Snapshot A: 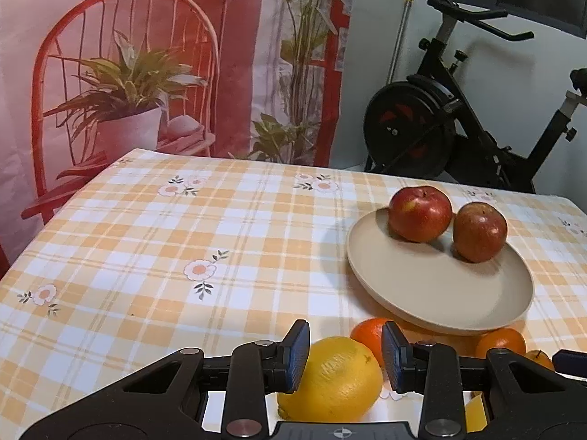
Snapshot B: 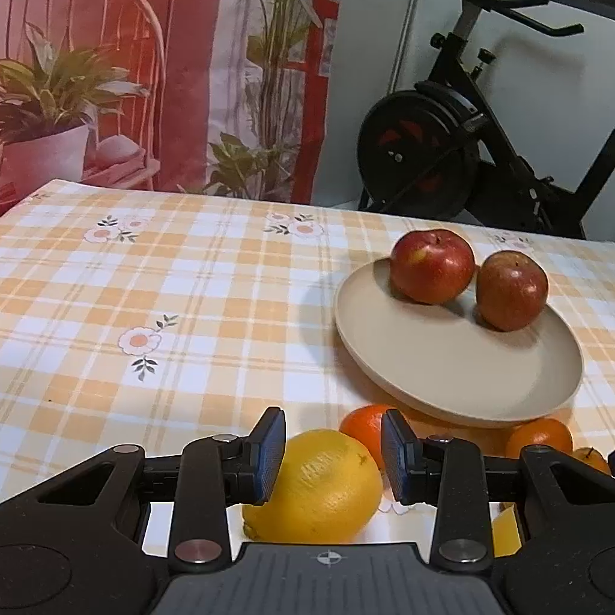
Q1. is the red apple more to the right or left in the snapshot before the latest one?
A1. right

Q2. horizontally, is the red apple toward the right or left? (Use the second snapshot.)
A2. right

